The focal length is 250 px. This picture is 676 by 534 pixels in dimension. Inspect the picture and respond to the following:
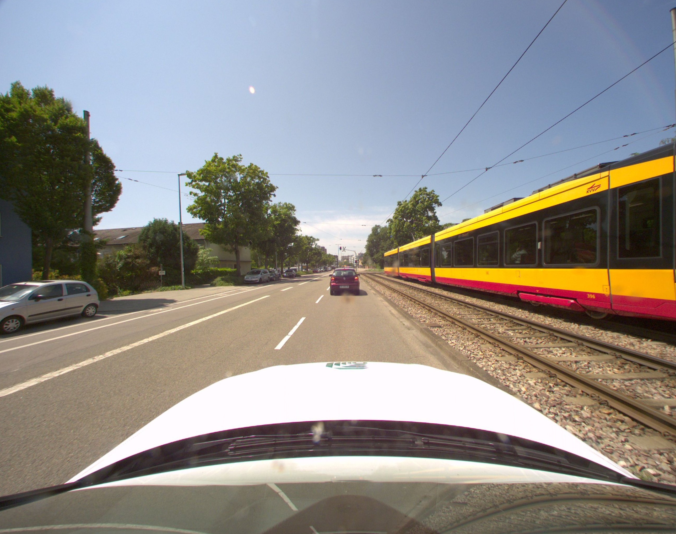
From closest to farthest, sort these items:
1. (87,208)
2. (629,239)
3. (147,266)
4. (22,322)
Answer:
(629,239) < (22,322) < (87,208) < (147,266)

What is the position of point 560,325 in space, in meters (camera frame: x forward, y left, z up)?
(5.86, -5.21, -1.36)

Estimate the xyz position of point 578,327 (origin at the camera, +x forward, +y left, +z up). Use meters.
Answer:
(5.65, -5.44, -1.35)

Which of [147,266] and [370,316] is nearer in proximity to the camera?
[370,316]

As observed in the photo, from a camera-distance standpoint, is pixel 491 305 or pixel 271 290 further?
pixel 271 290

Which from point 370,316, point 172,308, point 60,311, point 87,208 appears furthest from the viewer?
point 87,208

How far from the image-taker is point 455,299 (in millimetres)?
10196

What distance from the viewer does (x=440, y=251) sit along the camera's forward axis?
1464 cm

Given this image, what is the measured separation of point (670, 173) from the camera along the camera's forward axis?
4096 millimetres

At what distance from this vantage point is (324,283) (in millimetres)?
24893

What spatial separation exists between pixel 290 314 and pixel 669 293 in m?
8.31

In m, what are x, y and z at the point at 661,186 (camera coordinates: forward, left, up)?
(4.75, -6.21, 1.52)

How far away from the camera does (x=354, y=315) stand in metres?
8.02

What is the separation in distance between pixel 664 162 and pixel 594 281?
2356 mm

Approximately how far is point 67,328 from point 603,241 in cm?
1530

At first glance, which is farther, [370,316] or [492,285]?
[492,285]

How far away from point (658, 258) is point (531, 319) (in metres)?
2.79

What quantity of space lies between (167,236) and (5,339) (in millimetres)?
18464

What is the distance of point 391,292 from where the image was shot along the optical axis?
561 inches

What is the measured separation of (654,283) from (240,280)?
1194 inches

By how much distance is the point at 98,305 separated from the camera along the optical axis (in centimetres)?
1065

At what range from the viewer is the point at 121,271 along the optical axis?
23631mm

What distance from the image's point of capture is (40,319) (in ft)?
28.7
